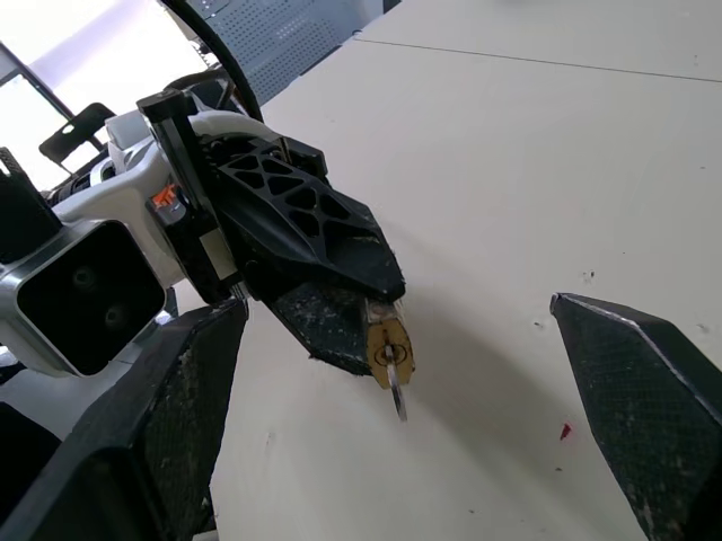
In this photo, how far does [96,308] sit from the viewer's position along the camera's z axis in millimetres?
138

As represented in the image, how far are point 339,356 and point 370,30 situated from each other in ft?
2.25

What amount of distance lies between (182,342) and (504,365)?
0.17 metres

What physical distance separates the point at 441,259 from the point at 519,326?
0.07m

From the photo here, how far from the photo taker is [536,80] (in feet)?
1.17

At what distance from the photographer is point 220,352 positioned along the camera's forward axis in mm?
86

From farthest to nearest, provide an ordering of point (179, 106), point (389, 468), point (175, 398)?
1. point (389, 468)
2. point (179, 106)
3. point (175, 398)

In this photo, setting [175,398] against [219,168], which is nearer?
[175,398]

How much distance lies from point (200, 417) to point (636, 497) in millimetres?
72

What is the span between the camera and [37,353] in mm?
132

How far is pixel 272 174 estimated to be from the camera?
13.1cm

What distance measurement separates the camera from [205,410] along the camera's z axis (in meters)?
0.08

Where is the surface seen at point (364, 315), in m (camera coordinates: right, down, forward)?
(0.003, 0.011, 0.113)

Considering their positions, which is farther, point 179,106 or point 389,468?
point 389,468

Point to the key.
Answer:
(395,395)

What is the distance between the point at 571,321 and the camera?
0.308 ft

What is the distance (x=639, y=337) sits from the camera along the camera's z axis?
0.07 meters

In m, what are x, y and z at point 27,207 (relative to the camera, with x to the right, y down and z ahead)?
(-0.094, -0.018, 0.127)
